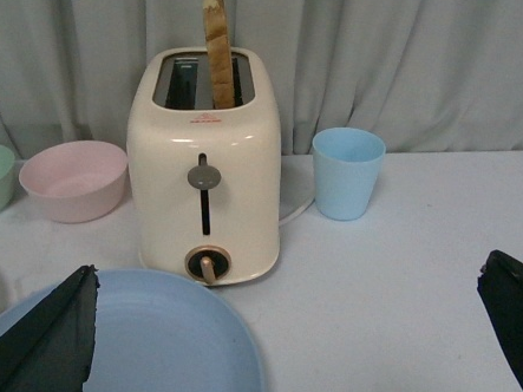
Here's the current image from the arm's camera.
Report the horizontal and vertical correction that brings the gripper in line with the blue plate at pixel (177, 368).
5.0 centimeters left; 25.0 centimeters down

Would lining up on the light blue cup mean heading right?
yes

How far off is the blue plate from whoever took this picture?
36.2 centimeters

